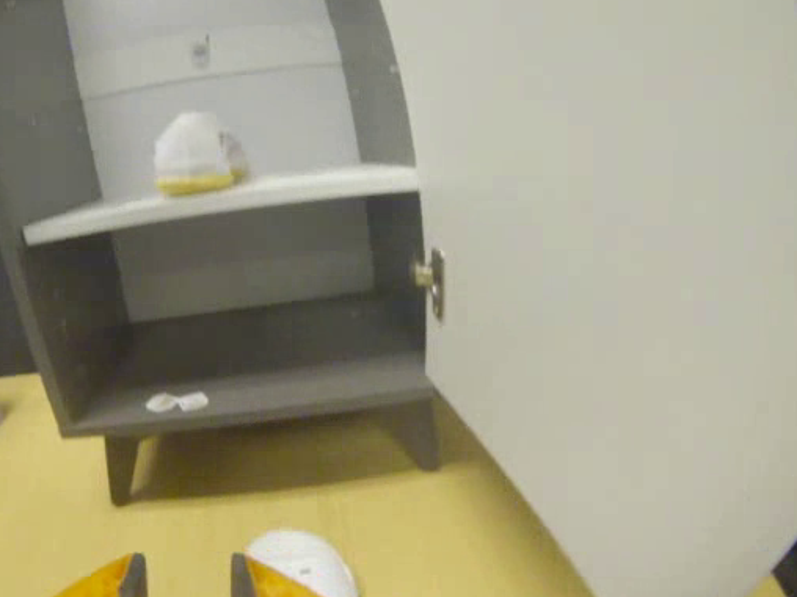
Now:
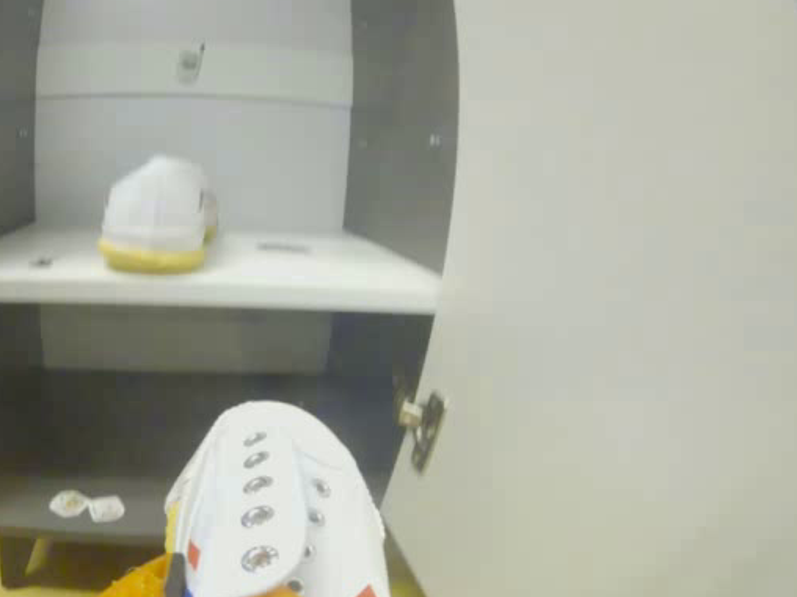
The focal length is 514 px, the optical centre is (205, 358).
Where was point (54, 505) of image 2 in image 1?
[150, 405]
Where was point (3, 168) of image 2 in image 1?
[69, 154]
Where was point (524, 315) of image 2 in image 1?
[471, 171]
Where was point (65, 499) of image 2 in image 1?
[158, 400]
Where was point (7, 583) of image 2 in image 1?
[116, 501]
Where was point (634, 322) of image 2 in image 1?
[528, 141]
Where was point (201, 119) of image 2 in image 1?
[221, 94]
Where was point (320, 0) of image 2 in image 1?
out of view
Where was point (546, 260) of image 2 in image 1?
[470, 126]
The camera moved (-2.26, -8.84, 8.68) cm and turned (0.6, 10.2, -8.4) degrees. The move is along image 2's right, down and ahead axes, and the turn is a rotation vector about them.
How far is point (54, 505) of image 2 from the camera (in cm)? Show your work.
Same point in image 1: (150, 405)
Lens distortion: too large to triangulate
Depth ≈ 37.0 cm
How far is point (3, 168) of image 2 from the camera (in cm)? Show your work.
Same point in image 1: (69, 154)
Lens distortion: too large to triangulate
Depth ≈ 40.9 cm
